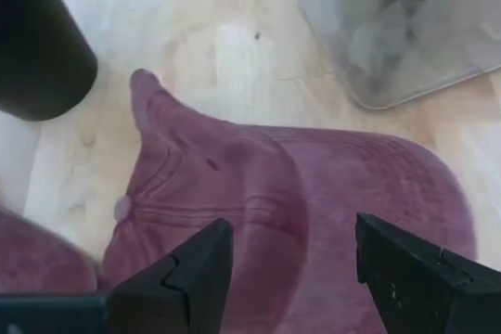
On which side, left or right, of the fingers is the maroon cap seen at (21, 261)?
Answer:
The maroon cap seen at (21, 261)? left.
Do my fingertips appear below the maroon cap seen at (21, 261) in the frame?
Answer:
No.
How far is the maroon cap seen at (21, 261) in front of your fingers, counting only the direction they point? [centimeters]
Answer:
Still 5.8 centimeters.
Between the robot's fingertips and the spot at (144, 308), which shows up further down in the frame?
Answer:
The spot at (144, 308) is further down in the frame.
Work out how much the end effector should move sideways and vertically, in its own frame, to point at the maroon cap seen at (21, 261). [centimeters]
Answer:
Go 16.2 centimeters to the left and 6.1 centimeters down.
